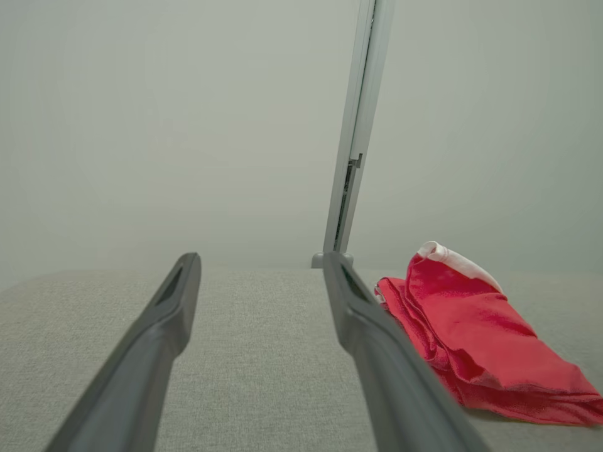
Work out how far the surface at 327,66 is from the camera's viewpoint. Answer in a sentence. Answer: Looking through the camera, the surface at 327,66 is about 67.8 centimetres away.
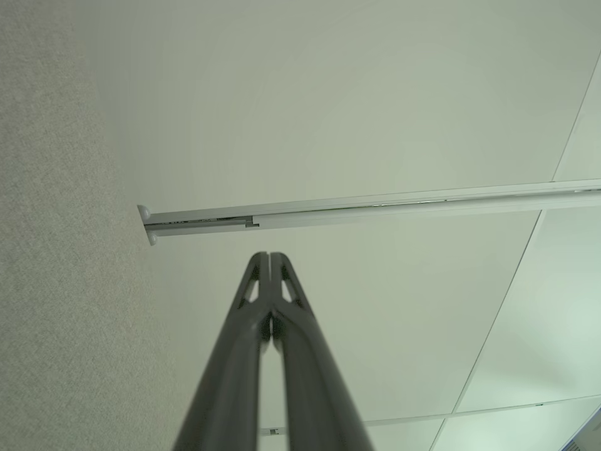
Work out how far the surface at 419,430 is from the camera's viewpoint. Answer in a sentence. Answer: Looking through the camera, the surface at 419,430 is about 135.2 centimetres away.
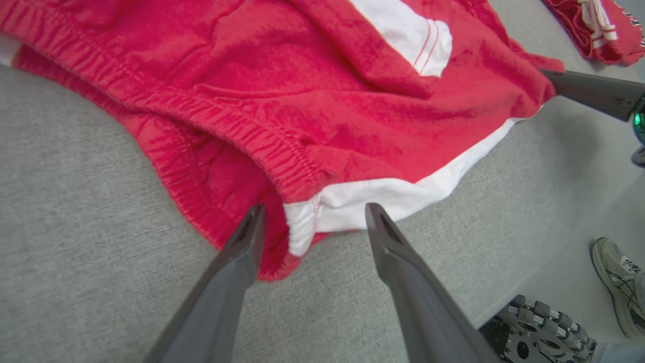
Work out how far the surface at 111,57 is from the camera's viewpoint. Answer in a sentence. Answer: Looking through the camera, the surface at 111,57 is about 10.5 centimetres away.
